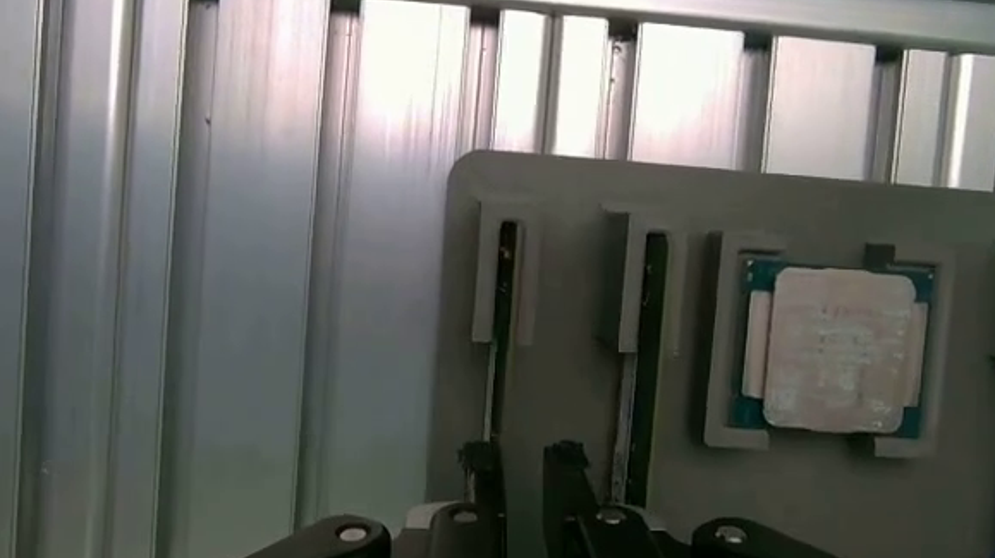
Operator: Someone meant to say 'the left one' of the processor and the ram, as the camera sees them, but said 'the right one' by mistake. Which did they intend, the ram or the processor?
a: the ram
b: the processor
Robot: a
Operator: If the ram is towed to the left on screen, is it being pulled toward the processor?
a: no
b: yes
Robot: a
